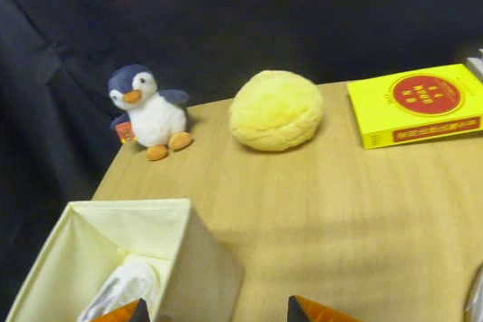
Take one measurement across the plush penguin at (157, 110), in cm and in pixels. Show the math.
Real size ≈ 12.9 cm
Endpoints: (121, 115), (184, 108)
Size in the image = √((184 − 121)² + (115 − 108)²) = 63 px
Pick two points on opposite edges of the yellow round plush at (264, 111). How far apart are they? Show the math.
Real size ≈ 15.2 cm
Endpoints: (228, 111), (323, 111)
Size in the image = 323 − 228 = 95 px
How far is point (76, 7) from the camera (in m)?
0.633
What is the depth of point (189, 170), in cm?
54.9
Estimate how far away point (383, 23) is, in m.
0.453
